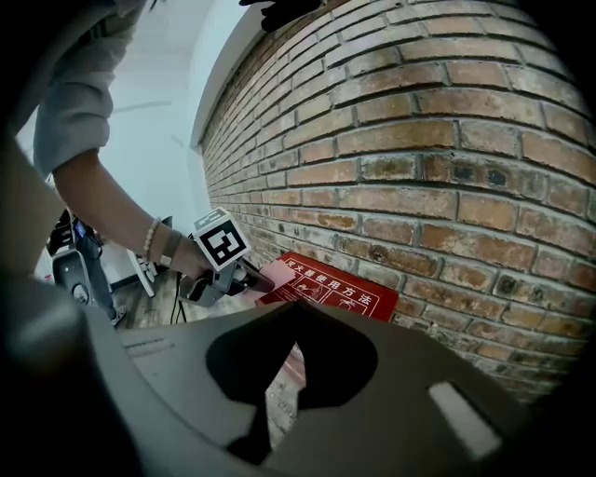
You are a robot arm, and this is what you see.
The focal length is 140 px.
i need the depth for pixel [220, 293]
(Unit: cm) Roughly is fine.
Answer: approximately 22 cm
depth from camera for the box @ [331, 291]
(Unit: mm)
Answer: approximately 303 mm
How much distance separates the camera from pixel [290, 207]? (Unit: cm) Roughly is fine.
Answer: approximately 47 cm
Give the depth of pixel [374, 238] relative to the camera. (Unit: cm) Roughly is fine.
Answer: approximately 29 cm
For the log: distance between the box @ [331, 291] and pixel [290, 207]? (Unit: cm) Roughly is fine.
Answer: approximately 30 cm
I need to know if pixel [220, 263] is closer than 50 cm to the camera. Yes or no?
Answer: yes
